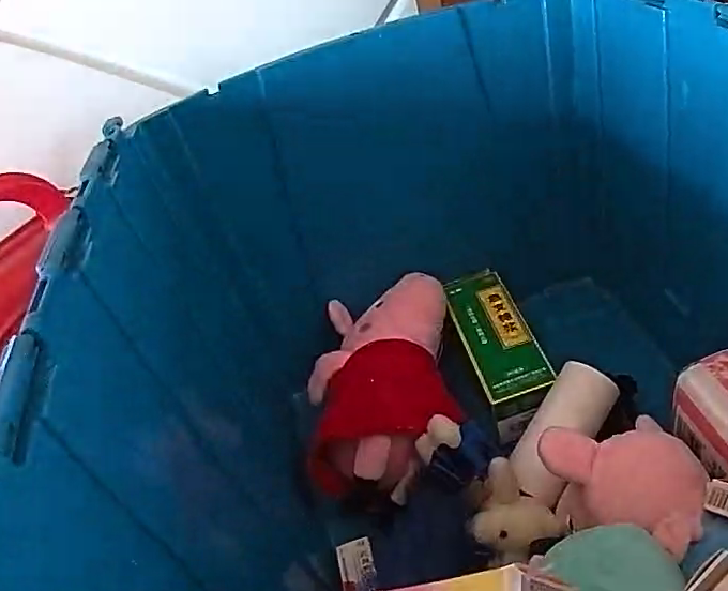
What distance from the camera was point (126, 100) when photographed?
68.5 cm

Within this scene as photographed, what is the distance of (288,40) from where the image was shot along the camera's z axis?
743 millimetres

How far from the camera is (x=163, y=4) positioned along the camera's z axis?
0.66m

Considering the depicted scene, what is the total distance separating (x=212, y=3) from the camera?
682 mm

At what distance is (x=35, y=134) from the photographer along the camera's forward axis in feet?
2.12

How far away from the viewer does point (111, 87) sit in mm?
670
